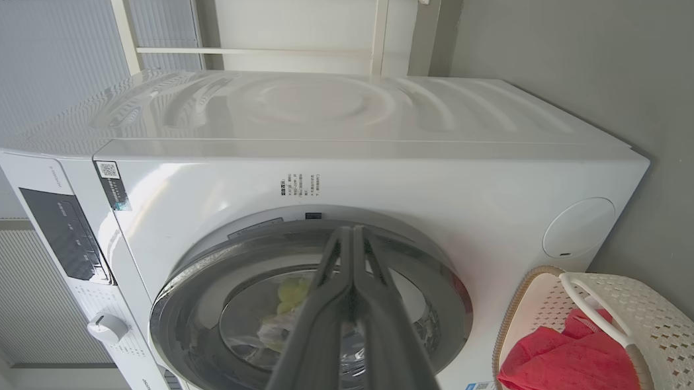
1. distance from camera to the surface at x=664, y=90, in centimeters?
37.6 cm.
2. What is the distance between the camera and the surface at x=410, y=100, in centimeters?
About 46.3 cm.
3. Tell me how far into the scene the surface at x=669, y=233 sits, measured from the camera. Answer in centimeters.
37.8 cm.
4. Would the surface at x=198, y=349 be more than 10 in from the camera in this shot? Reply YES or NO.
YES
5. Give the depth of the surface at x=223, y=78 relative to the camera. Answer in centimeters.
Approximately 51.9 cm.
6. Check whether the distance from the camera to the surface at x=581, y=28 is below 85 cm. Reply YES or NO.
YES
